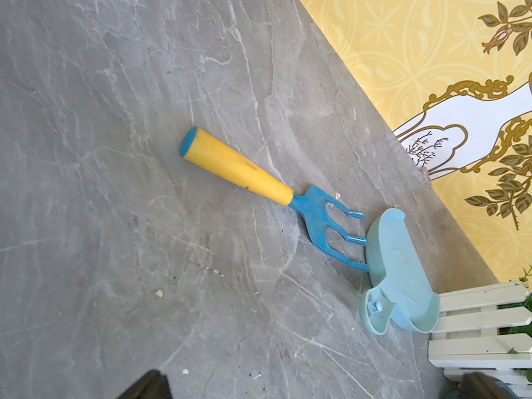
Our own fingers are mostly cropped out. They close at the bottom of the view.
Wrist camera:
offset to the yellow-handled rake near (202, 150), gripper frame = 8.1 cm to the left; 2.5 cm up; 16.6 cm forward
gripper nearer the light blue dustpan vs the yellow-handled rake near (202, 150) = the yellow-handled rake
